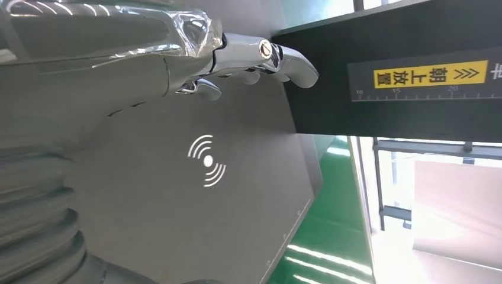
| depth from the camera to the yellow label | 9 inches |
